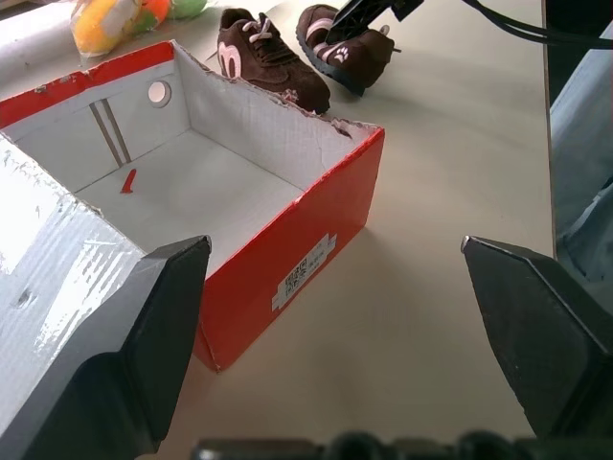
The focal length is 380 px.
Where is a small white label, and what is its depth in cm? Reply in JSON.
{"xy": [313, 259], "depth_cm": 18.4}
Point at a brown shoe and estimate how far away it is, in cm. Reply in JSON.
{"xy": [254, 55], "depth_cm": 30.0}
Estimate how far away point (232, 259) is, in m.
0.126
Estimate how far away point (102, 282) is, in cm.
11.9
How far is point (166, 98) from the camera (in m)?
0.270
